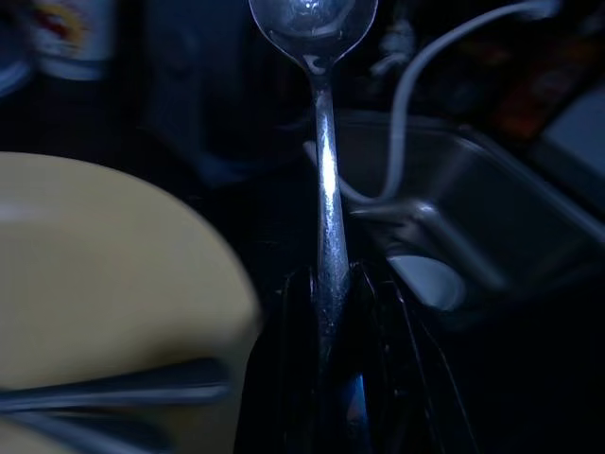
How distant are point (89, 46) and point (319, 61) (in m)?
0.328

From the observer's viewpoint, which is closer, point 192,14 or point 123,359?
point 123,359

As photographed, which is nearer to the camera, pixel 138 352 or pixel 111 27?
pixel 138 352

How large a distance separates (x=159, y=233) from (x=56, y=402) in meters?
0.097

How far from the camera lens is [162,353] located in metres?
0.183

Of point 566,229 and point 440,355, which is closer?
point 440,355

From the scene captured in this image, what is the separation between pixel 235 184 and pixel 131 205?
0.136m

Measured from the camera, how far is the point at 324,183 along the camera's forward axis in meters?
0.119

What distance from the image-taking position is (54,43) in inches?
14.37

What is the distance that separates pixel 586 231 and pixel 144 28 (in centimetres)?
73.5

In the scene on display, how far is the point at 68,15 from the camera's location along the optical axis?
13.82 inches

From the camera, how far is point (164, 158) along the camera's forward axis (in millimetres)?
344

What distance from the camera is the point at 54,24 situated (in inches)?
13.97

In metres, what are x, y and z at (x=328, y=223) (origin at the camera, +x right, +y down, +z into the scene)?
(0.007, 0.000, 0.113)

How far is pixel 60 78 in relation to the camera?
15.04 inches

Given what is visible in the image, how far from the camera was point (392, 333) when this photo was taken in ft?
0.247

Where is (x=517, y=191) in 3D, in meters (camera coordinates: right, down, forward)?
(0.416, -0.062, 0.739)

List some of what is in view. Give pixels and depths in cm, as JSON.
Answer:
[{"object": "spoon", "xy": [325, 189], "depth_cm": 11.8}]
